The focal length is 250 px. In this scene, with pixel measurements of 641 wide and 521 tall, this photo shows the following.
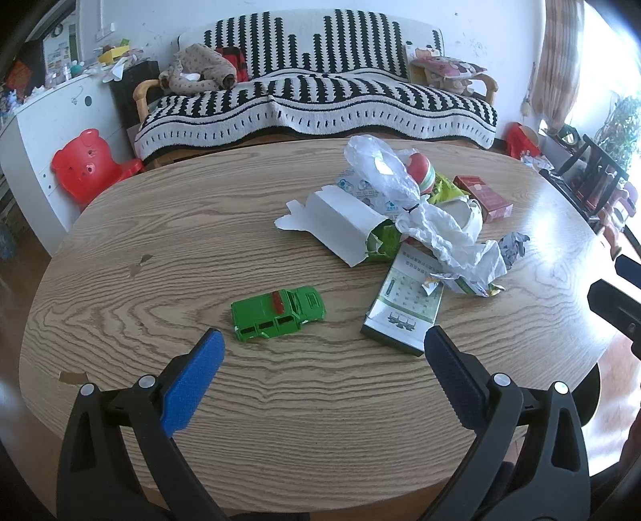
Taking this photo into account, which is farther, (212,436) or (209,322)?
(209,322)

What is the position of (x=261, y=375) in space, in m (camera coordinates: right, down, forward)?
(-0.048, 0.092, 0.178)

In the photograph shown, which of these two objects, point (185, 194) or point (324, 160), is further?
point (324, 160)

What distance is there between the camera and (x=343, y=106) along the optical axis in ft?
2.63

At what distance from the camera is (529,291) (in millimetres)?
221

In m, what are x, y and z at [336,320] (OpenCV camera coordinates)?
(0.013, 0.053, 0.211)

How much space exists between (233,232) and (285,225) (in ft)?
0.23

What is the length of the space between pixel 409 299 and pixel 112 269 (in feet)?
1.21

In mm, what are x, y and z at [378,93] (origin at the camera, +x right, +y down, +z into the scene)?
(221, -649, 784)

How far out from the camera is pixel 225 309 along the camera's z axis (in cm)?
21.7

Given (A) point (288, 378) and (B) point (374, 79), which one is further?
(B) point (374, 79)

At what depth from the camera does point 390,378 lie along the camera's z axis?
6.90 inches

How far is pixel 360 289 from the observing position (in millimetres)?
231

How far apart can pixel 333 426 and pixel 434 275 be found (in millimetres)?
157

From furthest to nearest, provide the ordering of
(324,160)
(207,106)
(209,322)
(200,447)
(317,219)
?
1. (207,106)
2. (324,160)
3. (317,219)
4. (209,322)
5. (200,447)

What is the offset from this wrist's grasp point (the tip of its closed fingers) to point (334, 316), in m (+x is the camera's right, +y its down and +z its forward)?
(0.011, 0.015, 0.083)

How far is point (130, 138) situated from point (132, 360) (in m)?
1.63

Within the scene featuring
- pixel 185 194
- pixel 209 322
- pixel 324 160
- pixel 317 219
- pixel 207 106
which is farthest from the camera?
pixel 207 106

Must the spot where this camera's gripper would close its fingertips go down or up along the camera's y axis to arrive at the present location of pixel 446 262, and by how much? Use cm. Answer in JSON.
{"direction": "up", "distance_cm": 3.2}

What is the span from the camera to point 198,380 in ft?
0.26

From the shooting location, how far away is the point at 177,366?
2.87 inches

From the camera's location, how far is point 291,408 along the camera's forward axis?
0.16 meters

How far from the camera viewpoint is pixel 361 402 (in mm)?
163

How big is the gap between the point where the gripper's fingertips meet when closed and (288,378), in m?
0.08

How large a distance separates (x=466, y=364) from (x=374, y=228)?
18.0 cm

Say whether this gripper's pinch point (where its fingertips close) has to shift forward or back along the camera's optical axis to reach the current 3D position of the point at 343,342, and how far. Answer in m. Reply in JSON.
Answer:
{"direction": "forward", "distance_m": 0.067}

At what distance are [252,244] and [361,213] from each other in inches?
4.90
